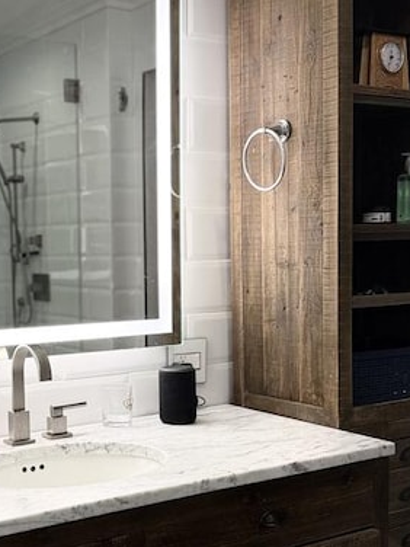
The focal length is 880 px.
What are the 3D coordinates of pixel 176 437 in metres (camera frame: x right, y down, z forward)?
(-0.07, 0.41, 2.19)

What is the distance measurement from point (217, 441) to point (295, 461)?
27 cm

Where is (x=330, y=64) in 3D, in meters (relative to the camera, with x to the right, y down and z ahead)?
(0.31, -0.52, 2.29)

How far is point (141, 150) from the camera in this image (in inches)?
96.0

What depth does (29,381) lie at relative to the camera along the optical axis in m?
2.21

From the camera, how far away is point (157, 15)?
2.44 m

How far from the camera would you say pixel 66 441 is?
2.10m

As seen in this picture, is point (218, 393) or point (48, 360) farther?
point (218, 393)

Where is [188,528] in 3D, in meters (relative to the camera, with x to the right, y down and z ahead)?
(-0.03, 0.52, 1.79)

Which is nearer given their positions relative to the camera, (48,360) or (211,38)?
(48,360)

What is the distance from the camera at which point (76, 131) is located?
2320 millimetres

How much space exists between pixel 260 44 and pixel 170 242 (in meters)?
0.59

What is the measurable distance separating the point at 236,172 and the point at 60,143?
1.78 feet

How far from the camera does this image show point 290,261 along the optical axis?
94.7 inches

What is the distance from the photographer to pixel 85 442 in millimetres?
2098

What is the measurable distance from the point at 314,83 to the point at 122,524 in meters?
1.24

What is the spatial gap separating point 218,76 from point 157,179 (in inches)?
14.4

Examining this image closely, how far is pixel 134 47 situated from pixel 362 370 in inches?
41.8

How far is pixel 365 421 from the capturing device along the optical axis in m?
2.36

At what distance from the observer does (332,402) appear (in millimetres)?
2301
